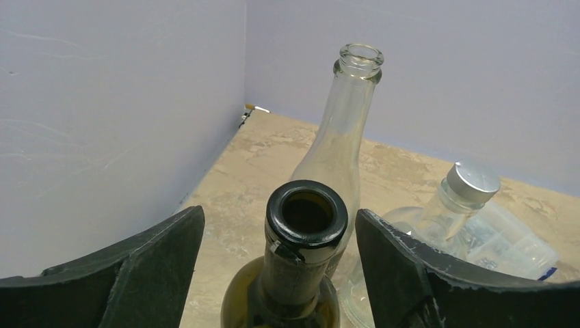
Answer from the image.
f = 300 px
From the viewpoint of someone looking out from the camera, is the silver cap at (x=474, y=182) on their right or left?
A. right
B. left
A
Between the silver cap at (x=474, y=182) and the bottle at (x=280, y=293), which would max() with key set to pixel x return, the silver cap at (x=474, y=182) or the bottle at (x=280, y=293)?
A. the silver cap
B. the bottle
A
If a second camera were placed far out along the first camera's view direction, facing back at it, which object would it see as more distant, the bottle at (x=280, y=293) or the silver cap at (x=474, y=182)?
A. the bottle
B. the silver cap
A
